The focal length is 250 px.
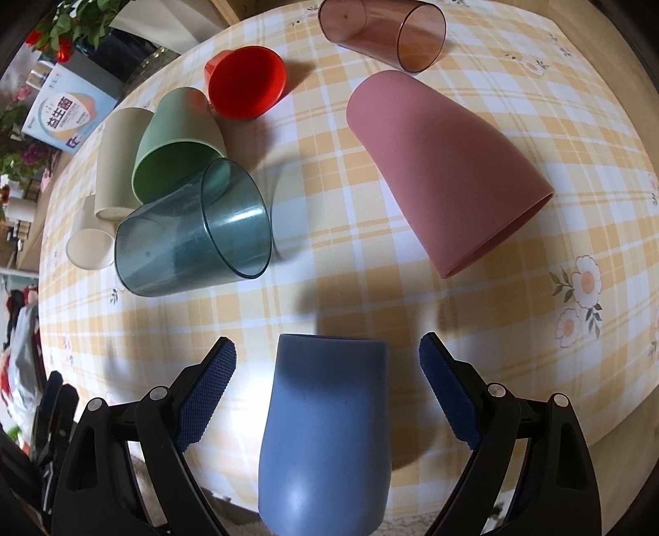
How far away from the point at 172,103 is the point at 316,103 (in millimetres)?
116

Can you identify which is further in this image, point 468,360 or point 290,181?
point 290,181

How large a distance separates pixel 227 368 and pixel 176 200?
8.5 centimetres

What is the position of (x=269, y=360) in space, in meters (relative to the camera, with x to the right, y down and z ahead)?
(-0.036, 0.056, 0.156)

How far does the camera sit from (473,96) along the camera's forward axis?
0.466 ft

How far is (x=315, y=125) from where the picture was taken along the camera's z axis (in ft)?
0.552

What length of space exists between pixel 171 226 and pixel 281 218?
7.5 centimetres

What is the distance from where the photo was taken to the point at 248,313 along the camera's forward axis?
0.534ft

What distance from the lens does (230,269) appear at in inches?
4.50

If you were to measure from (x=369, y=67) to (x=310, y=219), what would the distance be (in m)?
0.153

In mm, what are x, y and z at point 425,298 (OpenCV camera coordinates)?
(58, 14, 138)

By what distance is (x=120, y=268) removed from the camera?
123mm

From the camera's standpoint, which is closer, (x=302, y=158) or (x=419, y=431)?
(x=419, y=431)

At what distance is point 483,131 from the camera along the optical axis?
0.254ft

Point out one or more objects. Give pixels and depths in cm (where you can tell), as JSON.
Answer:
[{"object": "matte blue plastic cup", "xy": [326, 429], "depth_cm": 8.9}, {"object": "red cup", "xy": [247, 82], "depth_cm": 16.4}, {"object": "clear teal plastic tumbler", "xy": [193, 235]}, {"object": "clear brown tumbler", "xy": [384, 34]}, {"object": "dusty pink matte cup", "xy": [445, 174], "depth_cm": 8.5}, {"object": "light green cup", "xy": [177, 145]}]

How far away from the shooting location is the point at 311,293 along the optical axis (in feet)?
0.506

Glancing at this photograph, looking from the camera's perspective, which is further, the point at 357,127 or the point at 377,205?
the point at 377,205

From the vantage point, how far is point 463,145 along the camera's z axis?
0.260 feet
